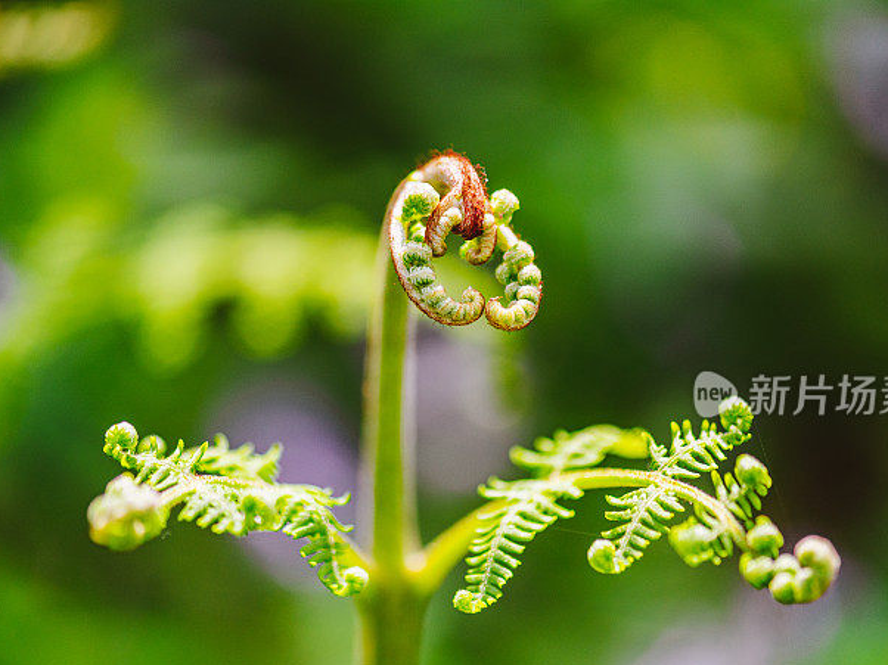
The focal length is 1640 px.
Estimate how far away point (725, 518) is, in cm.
20.0
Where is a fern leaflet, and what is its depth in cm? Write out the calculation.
Pixel: (220, 500)
Endpoints: (105, 450), (365, 571)
Apparent span = sqrt((365 - 105)**2 + (571 - 450)**2) = 287 px
Actual span ~ 3.5 cm
Depth = focal length * actual span / apparent span = 1640 * 3.5 / 287 = 20.0 cm
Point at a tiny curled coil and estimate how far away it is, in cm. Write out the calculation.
Pixel: (483, 235)
Endpoints: (413, 171), (517, 329)
Apparent span = sqrt((517 - 413)**2 + (329 - 171)**2) = 189 px
Actual span ~ 2.4 cm
Depth = focal length * actual span / apparent span = 1640 * 2.4 / 189 = 20.8 cm
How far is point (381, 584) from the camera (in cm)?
22.6
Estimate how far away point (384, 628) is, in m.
0.227
